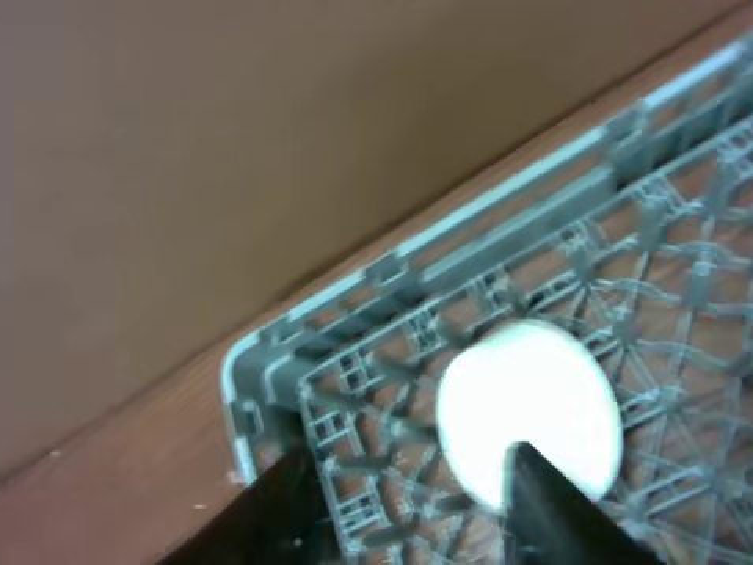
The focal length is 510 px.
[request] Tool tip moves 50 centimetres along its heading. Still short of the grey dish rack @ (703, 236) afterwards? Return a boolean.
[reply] False
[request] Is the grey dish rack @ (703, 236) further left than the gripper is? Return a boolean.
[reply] False
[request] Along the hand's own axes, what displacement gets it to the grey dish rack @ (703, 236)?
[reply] 21.3 centimetres to the right / 5.4 centimetres down / 28.2 centimetres forward
